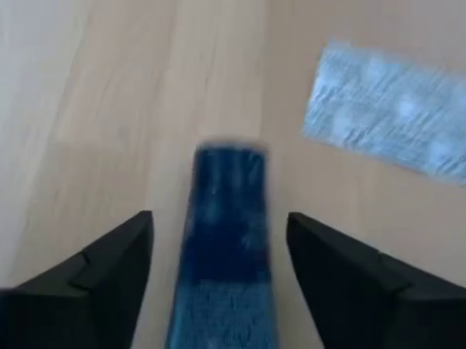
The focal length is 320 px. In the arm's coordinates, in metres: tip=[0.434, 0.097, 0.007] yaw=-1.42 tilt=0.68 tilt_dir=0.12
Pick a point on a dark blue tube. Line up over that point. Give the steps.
Dark blue tube: pixel (226, 241)
Going straight down, the gripper lands at: (224, 225)
Gap right in the picture ≈ -0.001 m
Gap up in the picture ≈ -0.007 m
Picture right, in the arm's axes = (cos(yaw), sin(yaw)) = (cos(-1.42), sin(-1.42)) = (0.150, -0.989)
Picture up, in the arm's axes = (-sin(yaw), cos(yaw)) = (0.989, 0.150)
Move = gap right × picture right + gap up × picture up = -0.001 × (0.150, -0.989) + (-0.007) × (0.989, 0.150) = (-0.007, 0.000) m
Target = tip + move = (0.434, 0.097) + (-0.007, 0.000) = (0.427, 0.097) m
Distance to move = √((-0.007)² + 0.000²) = 0.007 m
Lined up already (within 0.02 m)? 0.007 < 0.02, so yes
